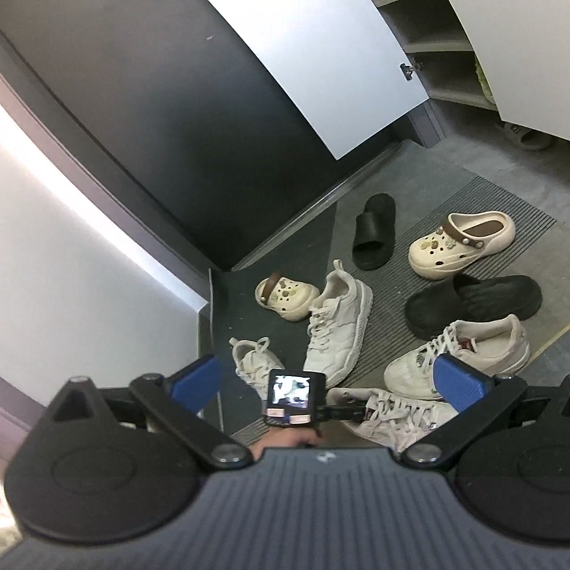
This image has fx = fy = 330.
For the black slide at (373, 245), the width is 10.5 centimetres.
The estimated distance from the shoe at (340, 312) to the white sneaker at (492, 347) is 33.2 centimetres.
